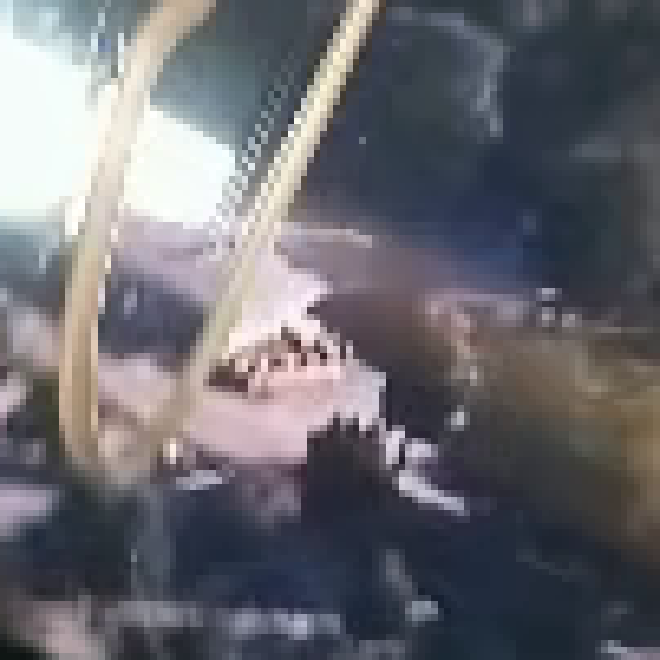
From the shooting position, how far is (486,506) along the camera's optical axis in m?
0.287

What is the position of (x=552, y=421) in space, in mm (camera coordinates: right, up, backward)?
(39, -16, -285)

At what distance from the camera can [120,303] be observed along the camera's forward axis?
26.8cm

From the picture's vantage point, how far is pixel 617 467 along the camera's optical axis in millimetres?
289

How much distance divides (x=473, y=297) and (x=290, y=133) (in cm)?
4.3

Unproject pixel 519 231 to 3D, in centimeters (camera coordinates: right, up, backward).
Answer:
(3.2, 1.6, -27.5)

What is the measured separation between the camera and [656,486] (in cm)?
29.1

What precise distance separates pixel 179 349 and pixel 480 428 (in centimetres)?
5.6

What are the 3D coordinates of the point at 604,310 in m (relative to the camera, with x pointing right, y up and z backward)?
(0.047, 0.003, -0.281)

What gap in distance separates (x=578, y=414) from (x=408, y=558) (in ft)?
0.130

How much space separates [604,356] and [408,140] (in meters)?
0.053

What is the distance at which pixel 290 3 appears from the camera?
10.24 inches

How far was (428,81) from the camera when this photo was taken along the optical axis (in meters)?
0.267

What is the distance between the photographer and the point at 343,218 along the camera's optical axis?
27.0 cm

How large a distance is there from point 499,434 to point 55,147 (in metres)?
0.093

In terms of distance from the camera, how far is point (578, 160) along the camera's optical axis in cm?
27.4

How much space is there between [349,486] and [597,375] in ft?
0.156

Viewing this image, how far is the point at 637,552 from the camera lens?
0.294 metres
